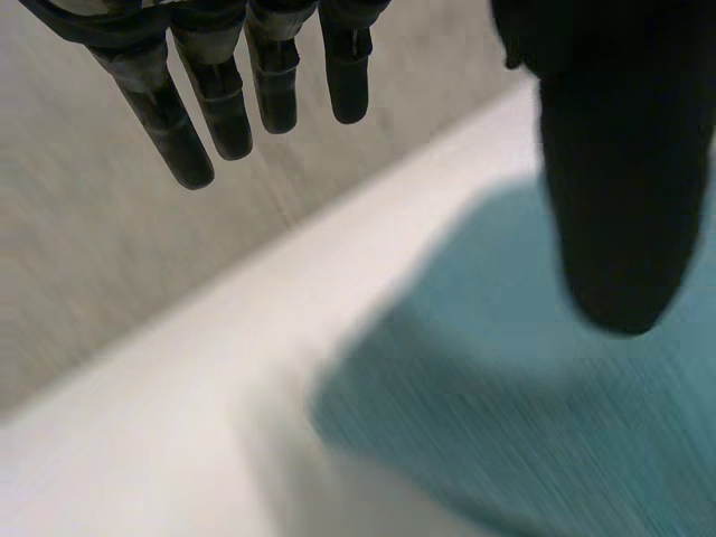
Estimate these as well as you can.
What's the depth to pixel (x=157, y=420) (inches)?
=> I'd estimate 15.5in.
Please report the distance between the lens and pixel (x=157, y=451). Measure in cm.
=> 35.4cm.
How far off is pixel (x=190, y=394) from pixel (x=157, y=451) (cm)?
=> They're about 6.1cm apart.
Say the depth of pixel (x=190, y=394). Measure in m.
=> 0.405m or so.
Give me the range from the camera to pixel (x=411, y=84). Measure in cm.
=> Estimated at 70.5cm.
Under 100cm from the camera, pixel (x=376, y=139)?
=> yes
